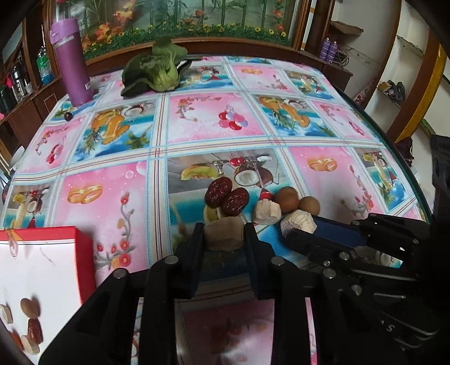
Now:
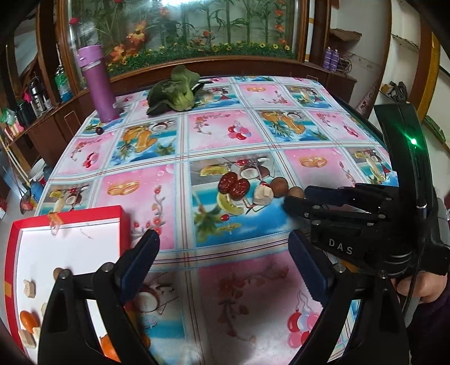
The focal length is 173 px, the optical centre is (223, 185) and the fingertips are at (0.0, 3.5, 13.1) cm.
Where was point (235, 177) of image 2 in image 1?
[230, 185]
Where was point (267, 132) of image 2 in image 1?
[268, 122]
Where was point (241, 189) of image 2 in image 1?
[238, 205]
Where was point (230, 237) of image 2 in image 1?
[222, 271]
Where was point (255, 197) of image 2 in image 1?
[257, 216]
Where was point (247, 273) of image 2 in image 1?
[246, 317]
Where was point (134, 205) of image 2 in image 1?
[96, 220]
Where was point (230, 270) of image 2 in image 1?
[223, 314]
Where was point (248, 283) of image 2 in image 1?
[247, 329]
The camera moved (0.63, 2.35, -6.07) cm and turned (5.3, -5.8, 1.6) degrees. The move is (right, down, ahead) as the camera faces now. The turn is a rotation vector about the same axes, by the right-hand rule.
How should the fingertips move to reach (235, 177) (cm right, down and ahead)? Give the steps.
Same point in image 1: (230, 185)
Lens distortion: small
With the camera's turn undone = (230, 185) rotated by (-5.3, 5.8, -1.6) degrees = (248, 201)
Parallax in y = 201 - 177 = 24 px
Pixels from centre = 201 - 185 = 16 px
Depth = (focal length * move down - pixels from centre * move ahead) / parallax = (173 * 2.35 - 16 * (-6.07)) / 24 = (406.55 - (-97.12)) / 24 = 503.67 / 24 = 21.0 cm
Right of the camera = (x - centre x) * depth / focal length = (235 - 223) * 21.0 / 173 = 1.5 cm
Down from the camera = (y - centre y) * depth / focal length = (177 - 185) * 21.0 / 173 = -1.0 cm
From the fingertips = (right, down, depth) - fingertips = (1.5, -1.0, 21.0) - (0.0, 3.5, 13.1) = (1.5, -4.5, 7.9) cm
Between the fingers? no
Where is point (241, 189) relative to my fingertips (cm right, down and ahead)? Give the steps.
Same point in image 1: (238, 205)
Lens distortion: small
With the camera's turn undone = (238, 205) rotated by (-5.3, 5.8, -1.6) degrees = (257, 221)
Parallax in y = 221 - 189 = 32 px
Pixels from centre = 221 - 185 = 36 px
Depth = (focal length * move down - pixels from centre * move ahead) / parallax = (173 * 2.35 - 36 * (-6.07)) / 32 = (406.55 - (-218.52)) / 32 = 625.07 / 32 = 19.5 cm
Right of the camera = (x - centre x) * depth / focal length = (241 - 223) * 19.5 / 173 = 2.0 cm
Down from the camera = (y - centre y) * depth / focal length = (189 - 185) * 19.5 / 173 = 0.5 cm
From the fingertips = (right, down, depth) - fingertips = (2.0, 0.5, 19.5) - (0.0, 3.5, 13.1) = (2.0, -3.0, 6.4) cm
Between the fingers? no
